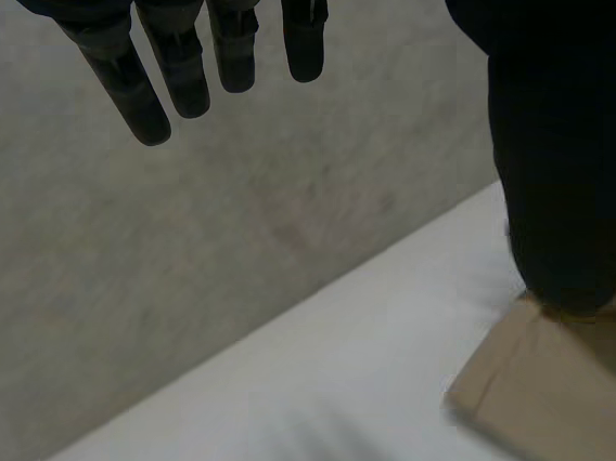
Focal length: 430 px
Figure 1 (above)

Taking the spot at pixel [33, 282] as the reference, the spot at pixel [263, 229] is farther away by 10.3 cm.
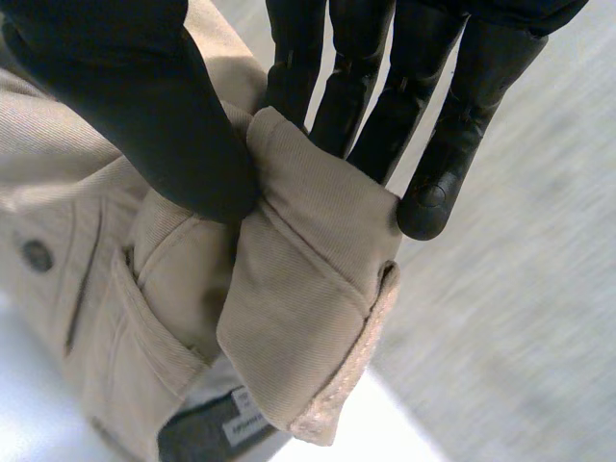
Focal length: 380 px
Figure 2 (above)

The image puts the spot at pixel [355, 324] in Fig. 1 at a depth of 55.8 cm.
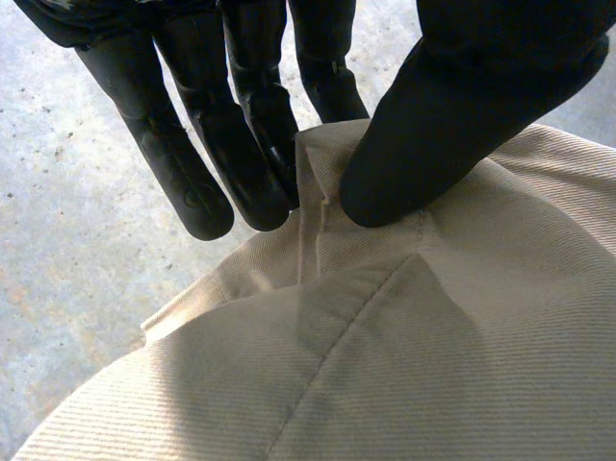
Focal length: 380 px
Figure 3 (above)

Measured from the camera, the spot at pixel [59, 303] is 61.1 cm away.
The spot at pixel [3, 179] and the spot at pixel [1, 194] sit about 2.6 cm from each other.
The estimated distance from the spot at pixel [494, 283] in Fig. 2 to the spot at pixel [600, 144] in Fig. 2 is 23.3 cm.
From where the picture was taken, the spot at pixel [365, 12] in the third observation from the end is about 70.7 cm away.
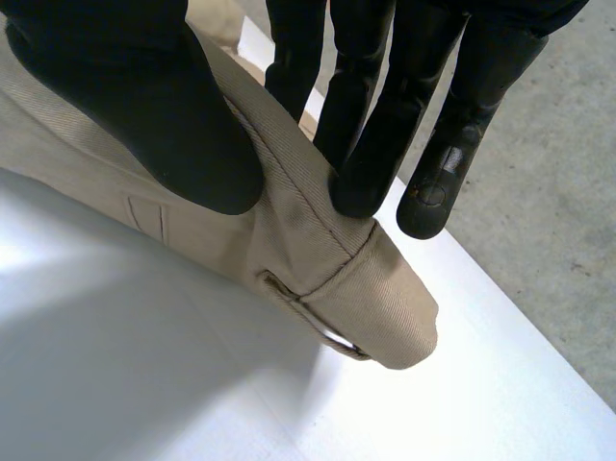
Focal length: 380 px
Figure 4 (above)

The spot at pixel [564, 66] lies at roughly 53.5 cm from the camera.
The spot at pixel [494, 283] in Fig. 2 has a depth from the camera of 54.3 cm.
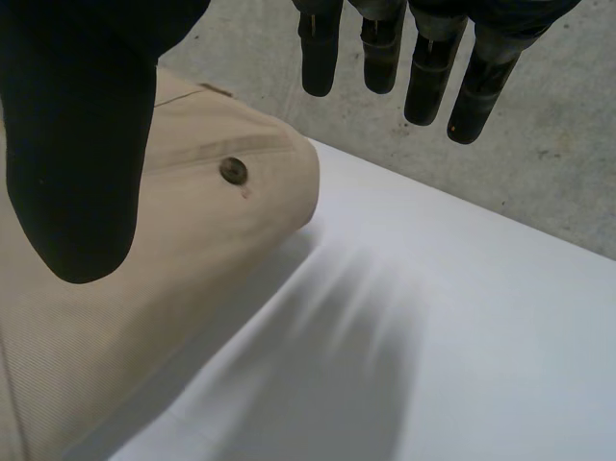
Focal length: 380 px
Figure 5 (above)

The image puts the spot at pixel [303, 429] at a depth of 27.3 cm.
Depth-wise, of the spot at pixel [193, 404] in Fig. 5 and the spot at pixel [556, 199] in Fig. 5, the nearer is the spot at pixel [193, 404] in Fig. 5.
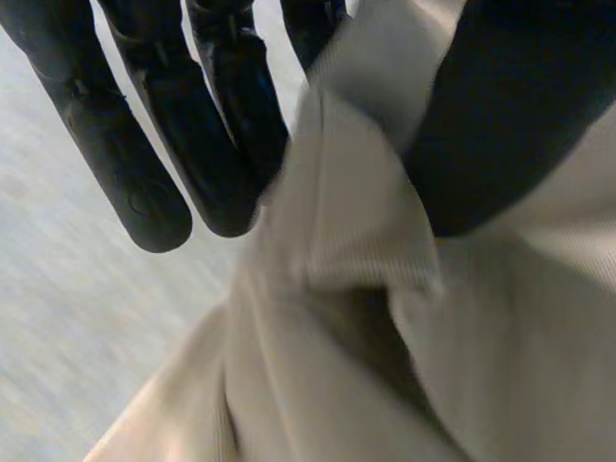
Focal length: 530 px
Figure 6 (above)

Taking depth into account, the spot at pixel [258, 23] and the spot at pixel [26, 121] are 31.4 cm apart.
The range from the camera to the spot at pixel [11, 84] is 58.2 cm.
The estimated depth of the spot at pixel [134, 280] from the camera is 59.3 cm.
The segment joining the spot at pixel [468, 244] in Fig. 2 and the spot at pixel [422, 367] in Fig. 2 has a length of 20.0 cm.
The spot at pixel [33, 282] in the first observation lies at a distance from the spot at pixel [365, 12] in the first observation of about 64.0 cm.
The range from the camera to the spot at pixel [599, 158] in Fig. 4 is 53.4 cm.
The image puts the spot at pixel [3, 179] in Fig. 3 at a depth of 63.5 cm.
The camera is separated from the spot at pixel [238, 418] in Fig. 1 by 47.4 cm.
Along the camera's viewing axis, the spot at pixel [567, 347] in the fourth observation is 59.2 cm out.
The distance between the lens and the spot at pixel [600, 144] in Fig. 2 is 50.4 cm.
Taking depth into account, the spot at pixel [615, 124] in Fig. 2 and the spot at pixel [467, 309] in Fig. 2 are 31.5 cm apart.
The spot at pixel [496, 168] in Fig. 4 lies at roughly 59.8 cm from the camera.
